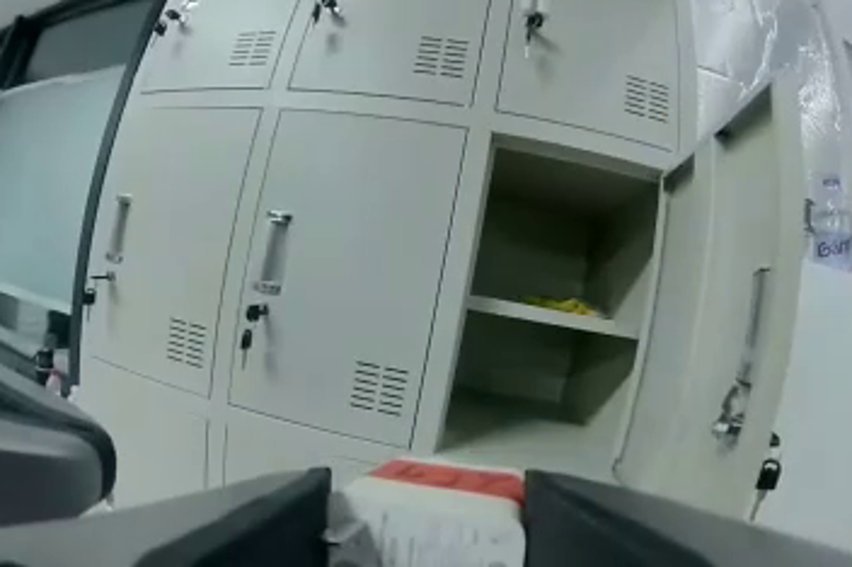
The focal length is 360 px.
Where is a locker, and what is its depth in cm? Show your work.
Pixel: (354, 216)
Endpoints: (314, 425), (372, 118)
Span in pixels = √((372 − 314)² + (425 − 118)²) = 312 px
Actual span ≈ 41.6 cm
Distance from the camera = focal length × actual span / span in pixels = 360 × 41.6 / 312 = 48.0 cm
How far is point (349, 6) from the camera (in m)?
0.461
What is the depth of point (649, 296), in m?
0.437
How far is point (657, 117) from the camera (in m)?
0.431
